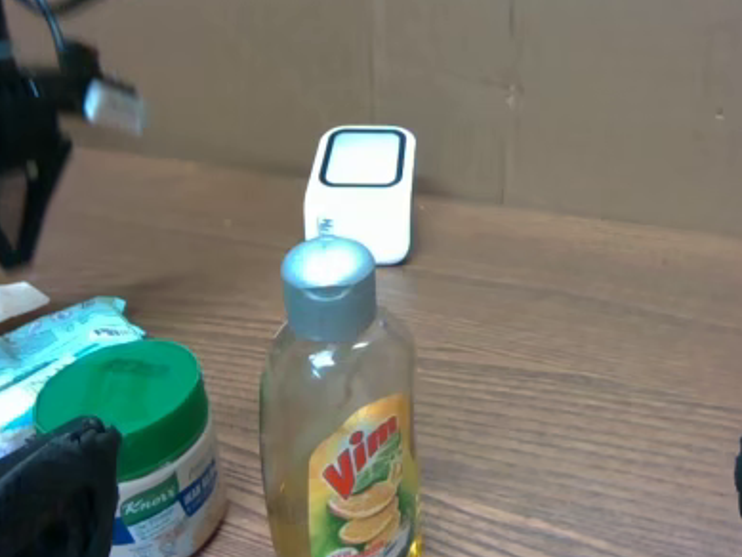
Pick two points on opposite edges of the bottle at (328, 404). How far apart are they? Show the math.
True size ≈ 5.3 cm
Edges: (260, 408), (411, 401)
Apparent size = √((411 - 260)² + (408 - 401)²) = 151 px
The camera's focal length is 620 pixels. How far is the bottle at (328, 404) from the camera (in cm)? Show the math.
Depth = focal length × true size / apparent size = 620 × 5.3 / 151 = 21.8 cm
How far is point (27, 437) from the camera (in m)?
0.296
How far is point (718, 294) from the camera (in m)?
0.494
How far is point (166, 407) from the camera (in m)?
0.251
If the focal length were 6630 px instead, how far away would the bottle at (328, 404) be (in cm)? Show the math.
Depth = focal length × true size / apparent size = 6630 × 5.3 / 151 = 232.7 cm
